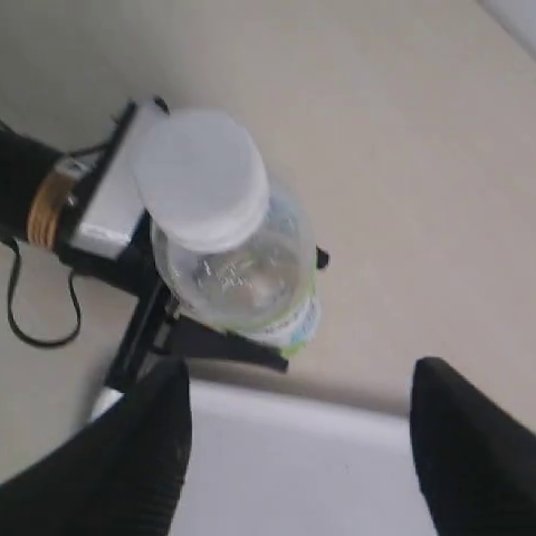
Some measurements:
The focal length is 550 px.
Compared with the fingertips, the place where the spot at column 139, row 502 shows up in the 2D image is lower.
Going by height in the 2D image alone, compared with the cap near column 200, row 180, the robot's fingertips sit lower.
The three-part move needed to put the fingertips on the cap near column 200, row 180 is 2.9 cm to the left, 3.5 cm up and 5.9 cm forward.
